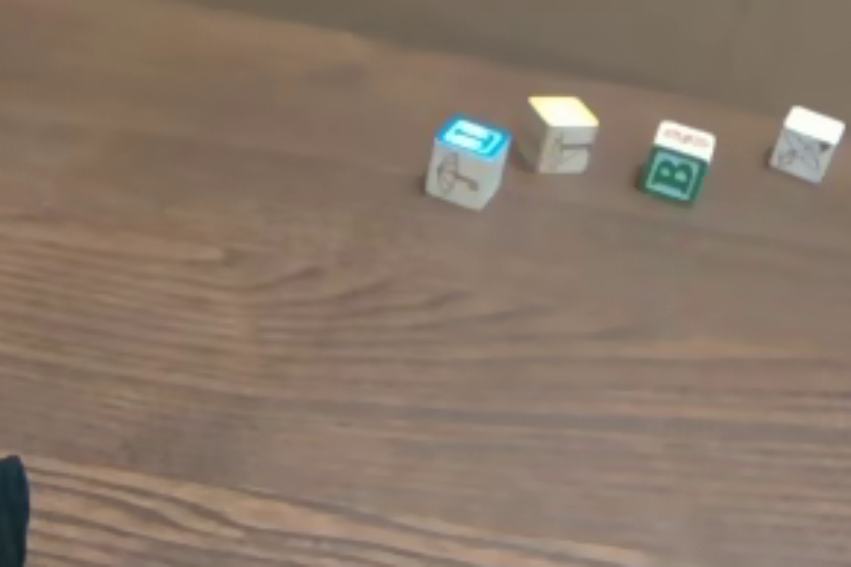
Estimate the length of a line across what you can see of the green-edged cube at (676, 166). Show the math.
True size ≈ 3.7 cm
Endpoints: (666, 198), (688, 132)
Size in the image = √((688 − 666)² + (198 − 132)²) = 70 px
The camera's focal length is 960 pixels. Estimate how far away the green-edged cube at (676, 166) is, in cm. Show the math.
Distance = focal length × true size / size in the image = 960 × 3.7 / 70 = 50.7 cm
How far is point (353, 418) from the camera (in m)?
0.333
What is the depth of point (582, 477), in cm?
32.7
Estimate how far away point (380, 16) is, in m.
0.637
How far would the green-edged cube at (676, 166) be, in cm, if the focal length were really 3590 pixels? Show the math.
Distance = focal length × true size / size in the image = 3590 × 3.7 / 70 = 189.8 cm
